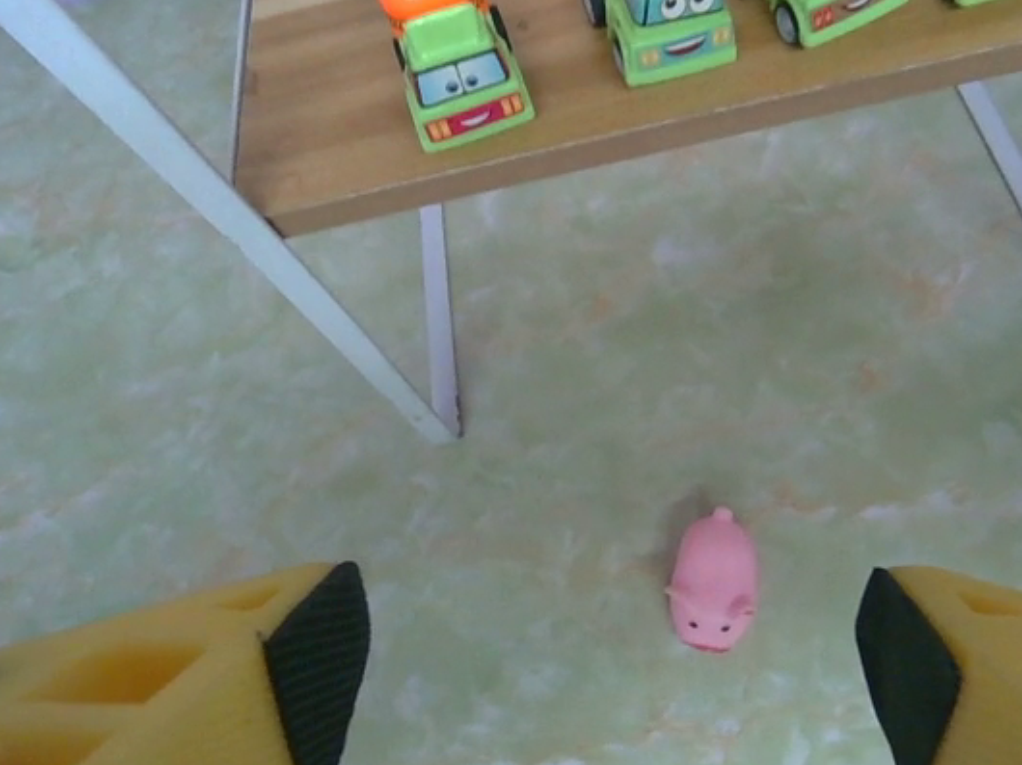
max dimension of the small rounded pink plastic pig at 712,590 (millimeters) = 50
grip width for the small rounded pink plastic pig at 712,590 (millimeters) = 31
